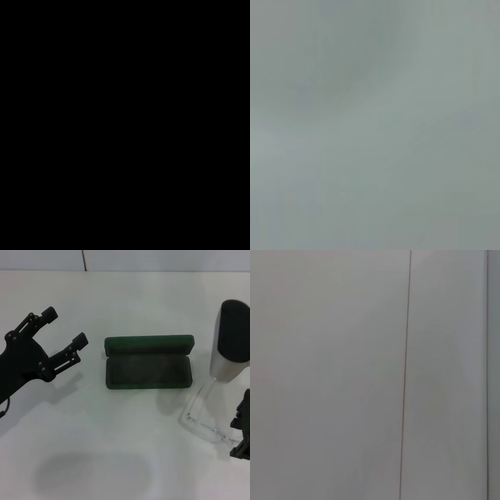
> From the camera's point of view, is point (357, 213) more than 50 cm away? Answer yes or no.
no
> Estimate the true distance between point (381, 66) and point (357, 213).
5 cm
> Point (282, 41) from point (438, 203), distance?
7 cm
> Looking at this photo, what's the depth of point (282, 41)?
25 cm
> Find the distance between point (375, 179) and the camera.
24 cm
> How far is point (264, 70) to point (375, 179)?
5 cm
